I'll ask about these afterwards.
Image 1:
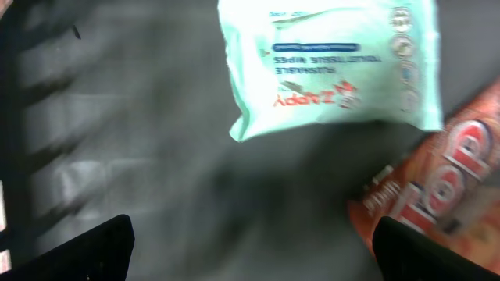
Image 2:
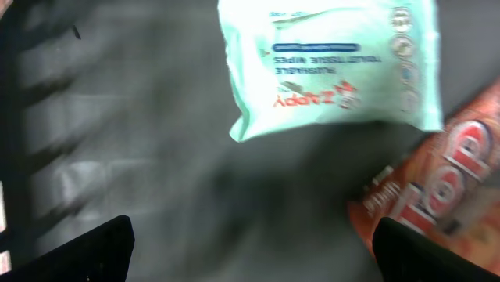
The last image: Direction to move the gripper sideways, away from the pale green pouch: left.
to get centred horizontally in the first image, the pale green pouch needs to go left.
